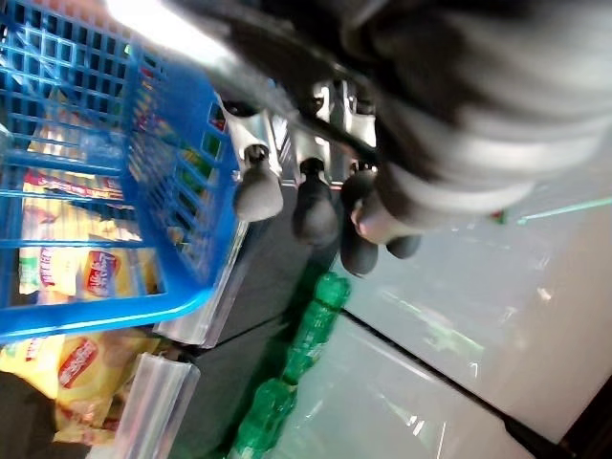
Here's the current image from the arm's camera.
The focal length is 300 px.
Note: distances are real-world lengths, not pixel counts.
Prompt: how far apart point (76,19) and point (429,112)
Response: Somewhere around 33.6 cm.

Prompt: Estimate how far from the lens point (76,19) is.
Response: The depth is 24.8 cm.

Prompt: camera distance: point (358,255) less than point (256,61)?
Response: no

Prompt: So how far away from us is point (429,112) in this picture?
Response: Maybe 5.6 cm.

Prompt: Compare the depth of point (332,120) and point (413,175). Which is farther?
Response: Point (332,120) is deeper.

